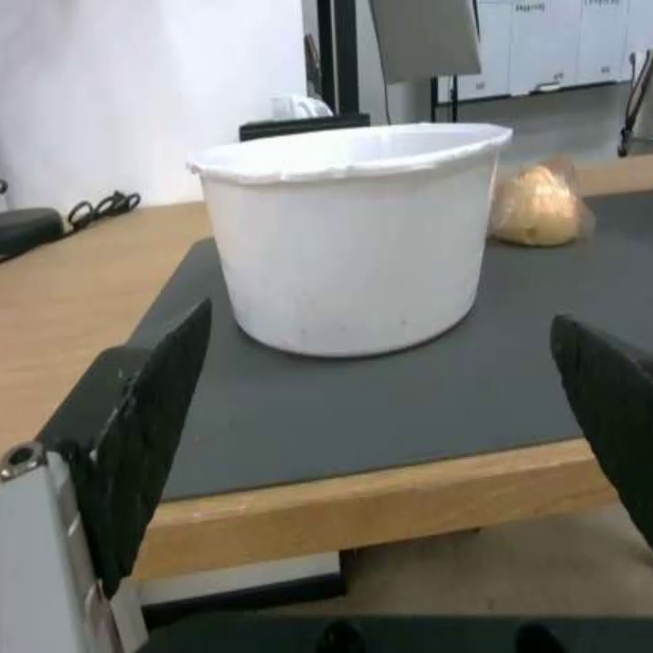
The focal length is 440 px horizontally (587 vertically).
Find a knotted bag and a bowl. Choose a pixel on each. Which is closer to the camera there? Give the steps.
Knotted bag: pixel (538, 205), depth: about 41.6 cm
Bowl: pixel (352, 234), depth: about 24.1 cm
Comparison: 24.1 < 41.6
Closer: bowl
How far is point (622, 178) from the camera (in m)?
0.686
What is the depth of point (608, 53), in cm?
278.7
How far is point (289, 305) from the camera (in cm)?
26.5
